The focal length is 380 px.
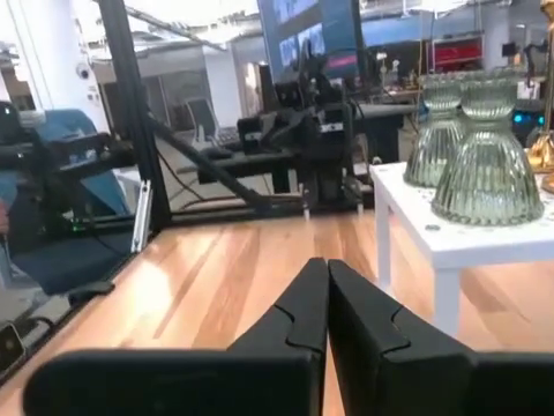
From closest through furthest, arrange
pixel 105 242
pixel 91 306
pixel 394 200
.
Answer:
pixel 394 200 < pixel 91 306 < pixel 105 242

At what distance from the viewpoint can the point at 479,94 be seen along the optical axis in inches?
8.83

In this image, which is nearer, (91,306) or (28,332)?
(28,332)

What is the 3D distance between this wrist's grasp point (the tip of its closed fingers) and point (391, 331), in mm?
45

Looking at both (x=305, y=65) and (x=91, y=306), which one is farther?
(x=305, y=65)

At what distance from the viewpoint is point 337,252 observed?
580 mm

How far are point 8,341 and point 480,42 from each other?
17.437 feet

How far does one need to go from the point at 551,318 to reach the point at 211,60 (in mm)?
4342

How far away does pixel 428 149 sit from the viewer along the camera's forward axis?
32.2 centimetres

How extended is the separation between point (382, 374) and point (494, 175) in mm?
211

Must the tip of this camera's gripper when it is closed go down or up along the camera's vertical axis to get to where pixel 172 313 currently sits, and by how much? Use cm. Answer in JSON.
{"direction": "down", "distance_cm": 11.3}

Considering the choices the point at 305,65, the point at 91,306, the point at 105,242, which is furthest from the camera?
the point at 105,242

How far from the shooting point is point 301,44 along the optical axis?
1.24 meters

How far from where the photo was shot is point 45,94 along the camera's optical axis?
3.91 meters

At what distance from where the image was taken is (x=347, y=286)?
0.09 metres

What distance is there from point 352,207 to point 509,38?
491.5cm

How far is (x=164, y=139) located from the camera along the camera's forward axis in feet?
2.48

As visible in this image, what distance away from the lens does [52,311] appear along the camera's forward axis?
1.677ft

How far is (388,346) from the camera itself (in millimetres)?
59

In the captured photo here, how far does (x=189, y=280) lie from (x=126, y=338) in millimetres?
135

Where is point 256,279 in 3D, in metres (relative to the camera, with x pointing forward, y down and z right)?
(0.534, 0.100, -0.028)

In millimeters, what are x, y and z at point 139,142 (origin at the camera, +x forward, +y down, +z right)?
(754, -129, -271)

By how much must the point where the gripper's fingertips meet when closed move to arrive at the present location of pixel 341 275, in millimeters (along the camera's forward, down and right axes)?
(-17, -3, 1)

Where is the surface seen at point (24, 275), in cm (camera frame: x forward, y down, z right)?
(150.9, 26.5, -98.9)

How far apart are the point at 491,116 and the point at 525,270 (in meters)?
0.32

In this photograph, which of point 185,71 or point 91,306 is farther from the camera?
point 185,71

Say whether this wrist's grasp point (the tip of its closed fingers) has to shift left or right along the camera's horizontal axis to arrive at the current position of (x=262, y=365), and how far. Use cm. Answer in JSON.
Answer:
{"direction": "left", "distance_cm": 1.6}
